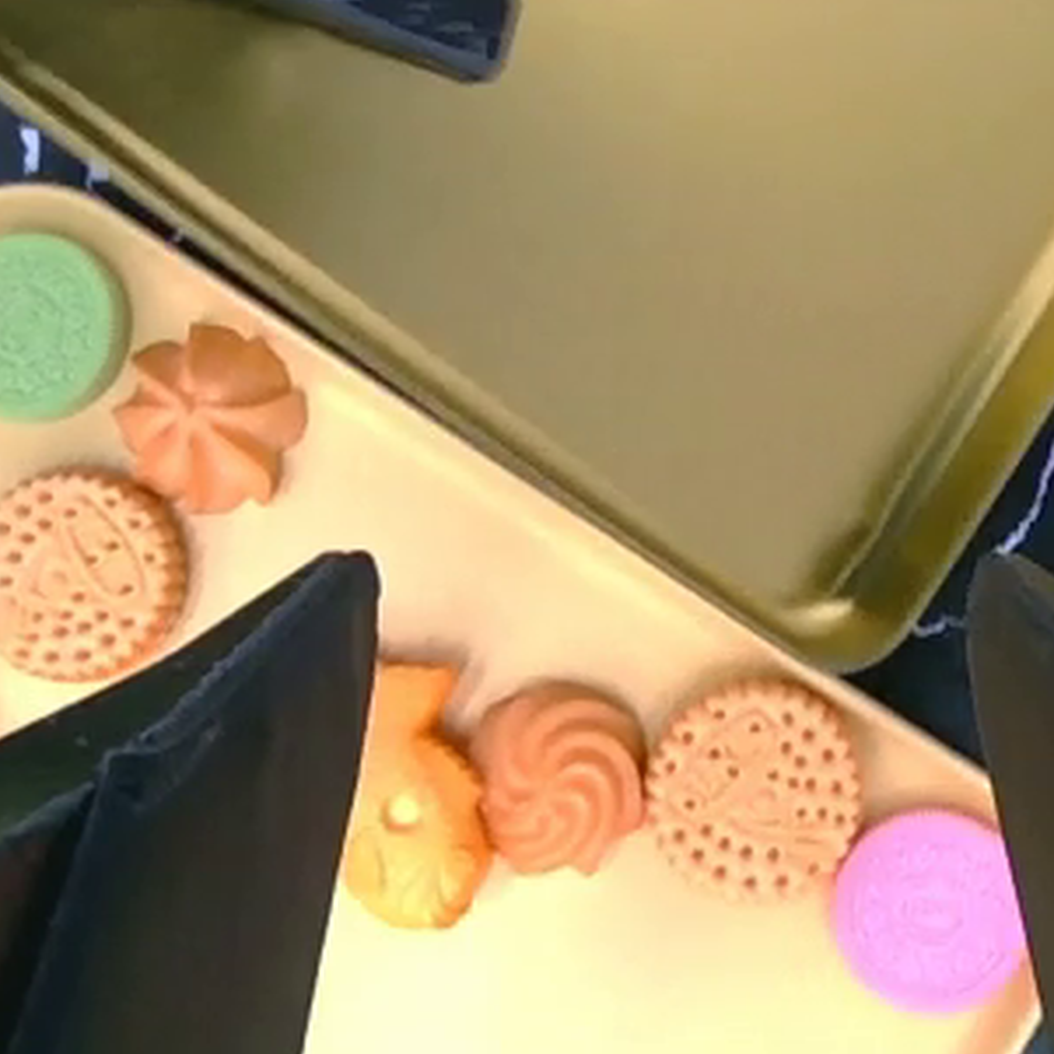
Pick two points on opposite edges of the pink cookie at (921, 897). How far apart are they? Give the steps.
Physical span ≈ 4.2 cm
Endpoints: (904, 817), (946, 1008)
Apparent span = √((946 − 904)² + (1008 − 817)²) = 196 px
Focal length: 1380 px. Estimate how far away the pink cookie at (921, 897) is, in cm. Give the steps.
Distance = focal length × physical span / apparent span = 1380 × 4.2 / 196 = 29.6 cm
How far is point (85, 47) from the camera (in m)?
0.173
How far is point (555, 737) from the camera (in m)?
0.299
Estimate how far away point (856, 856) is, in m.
0.301
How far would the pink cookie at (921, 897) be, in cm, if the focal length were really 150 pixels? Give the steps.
Distance = focal length × physical span / apparent span = 150 × 4.2 / 196 = 3.2 cm
